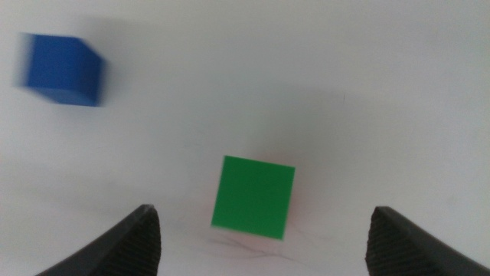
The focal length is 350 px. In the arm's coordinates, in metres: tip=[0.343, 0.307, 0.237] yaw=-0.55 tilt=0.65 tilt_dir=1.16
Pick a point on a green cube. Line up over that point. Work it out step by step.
Green cube: at (253, 197)
Where the gripper would land: (273, 235)
Offset right in the picture ≈ -0.013 m
Offset up in the picture ≈ 0.025 m
Picture right, in the arm's axes = (cos(yaw), sin(yaw)) = (cos(-0.55), sin(-0.55)) = (0.853, -0.523)
Picture up, in the arm's axes = (-sin(yaw), cos(yaw)) = (0.523, 0.853)
Move = offset right * picture right + offset up * picture up = -0.013 * (0.853, -0.523) + 0.025 * (0.523, 0.853) = (0.002, 0.028) m
Target = tip + move = (0.343, 0.307) + (0.002, 0.028) = (0.345, 0.335) m
Length of the move = sqrt(0.002^2 + 0.028^2) = 0.028 m
Already lined up (within 0.02 m)? 0.028 >= 0.02, so no
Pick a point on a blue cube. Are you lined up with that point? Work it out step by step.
Blue cube: at (63, 70)
Where the gripper would land: (273, 235)
Offset right in the picture ≈ -0.189 m
Offset up in the picture ≈ 0.143 m
Picture right, in the arm's axes = (cos(yaw), sin(yaw)) = (cos(-0.55), sin(-0.55)) = (0.853, -0.523)
Picture up, in the arm's axes = (-sin(yaw), cos(yaw)) = (0.523, 0.853)
Move = offset right * picture right + offset up * picture up = -0.189 * (0.853, -0.523) + 0.143 * (0.523, 0.853) = (-0.086, 0.221) m
Target = tip + move = (0.343, 0.307) + (-0.086, 0.221) = (0.257, 0.528) m
Length of the move = sqrt((-0.086)^2 + 0.221^2) = 0.237 m
Lined up (within 0.02 m)? 0.237 >= 0.02, so no
